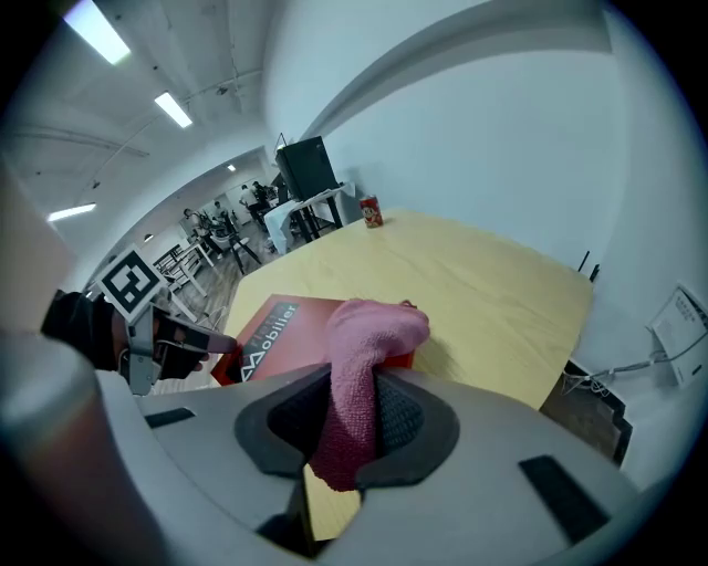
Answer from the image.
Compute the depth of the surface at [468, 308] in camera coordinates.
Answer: It's about 19.0 cm away.
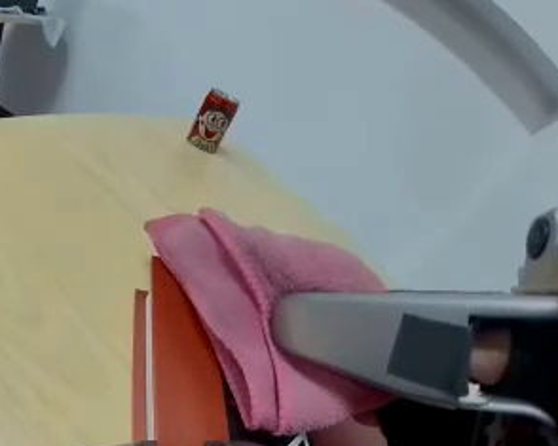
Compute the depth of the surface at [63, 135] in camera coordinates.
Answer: It's about 26.5 cm away.
